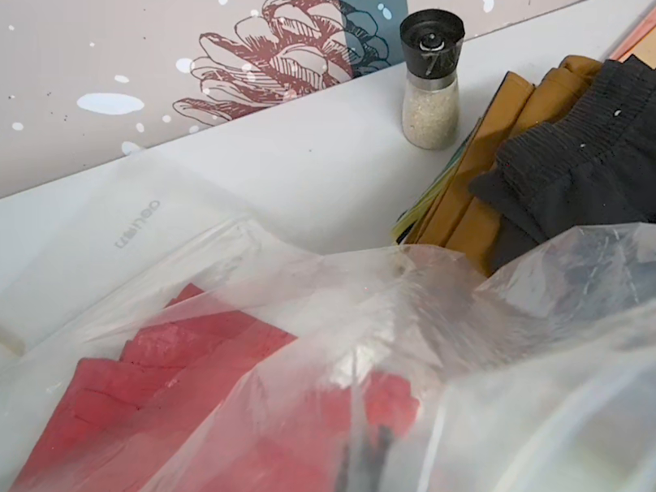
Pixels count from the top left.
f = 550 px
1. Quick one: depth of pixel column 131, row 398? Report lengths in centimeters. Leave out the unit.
46.2
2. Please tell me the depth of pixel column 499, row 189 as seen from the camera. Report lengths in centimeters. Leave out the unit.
35.7
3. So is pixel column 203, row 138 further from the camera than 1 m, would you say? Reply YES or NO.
NO
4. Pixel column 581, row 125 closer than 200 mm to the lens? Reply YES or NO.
NO
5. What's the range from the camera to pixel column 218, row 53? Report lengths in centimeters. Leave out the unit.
62.1
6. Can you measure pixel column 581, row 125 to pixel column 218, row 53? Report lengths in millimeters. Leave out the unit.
415
